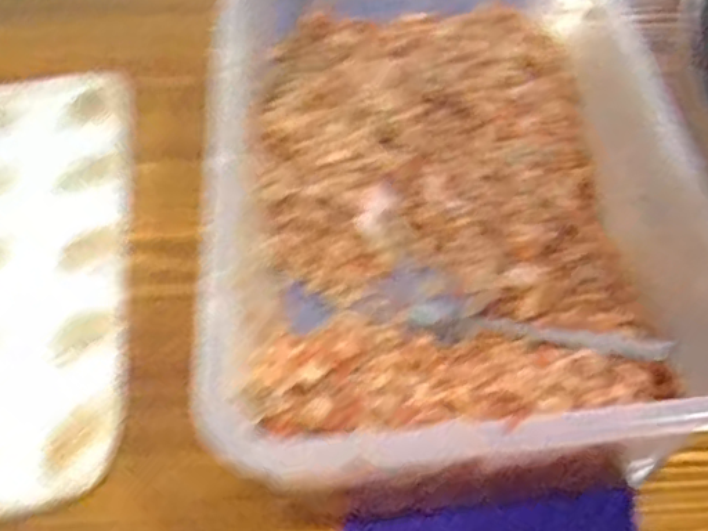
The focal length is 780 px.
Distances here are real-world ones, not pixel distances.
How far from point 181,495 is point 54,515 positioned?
0.073 meters

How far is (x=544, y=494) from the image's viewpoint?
0.432 m

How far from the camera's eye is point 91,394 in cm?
50.2

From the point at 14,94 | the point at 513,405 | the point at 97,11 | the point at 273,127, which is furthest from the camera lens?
the point at 97,11

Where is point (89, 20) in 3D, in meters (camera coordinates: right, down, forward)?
(-0.256, -0.238, 0.793)

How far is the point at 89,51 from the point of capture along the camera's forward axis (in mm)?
787

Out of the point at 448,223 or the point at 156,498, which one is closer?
the point at 156,498

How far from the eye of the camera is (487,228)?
21.17 inches

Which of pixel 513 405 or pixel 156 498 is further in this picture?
pixel 156 498

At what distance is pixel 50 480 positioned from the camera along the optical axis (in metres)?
0.469

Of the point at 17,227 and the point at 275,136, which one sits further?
the point at 17,227

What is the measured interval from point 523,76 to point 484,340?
209mm

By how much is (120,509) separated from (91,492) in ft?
0.070

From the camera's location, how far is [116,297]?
1.804 feet

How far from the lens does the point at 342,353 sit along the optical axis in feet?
1.407

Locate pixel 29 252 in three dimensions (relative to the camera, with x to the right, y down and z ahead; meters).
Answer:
(-0.235, -0.009, 0.587)

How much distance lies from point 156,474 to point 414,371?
17.1cm

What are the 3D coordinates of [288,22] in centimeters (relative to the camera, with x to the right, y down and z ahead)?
(-4.4, -16.7, 55.1)

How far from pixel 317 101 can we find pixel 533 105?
0.155 m

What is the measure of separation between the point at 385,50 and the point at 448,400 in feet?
0.939

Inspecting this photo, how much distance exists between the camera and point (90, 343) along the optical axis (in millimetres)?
528

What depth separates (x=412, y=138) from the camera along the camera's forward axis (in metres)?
0.552

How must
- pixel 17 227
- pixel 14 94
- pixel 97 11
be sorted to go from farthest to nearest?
pixel 97 11
pixel 14 94
pixel 17 227
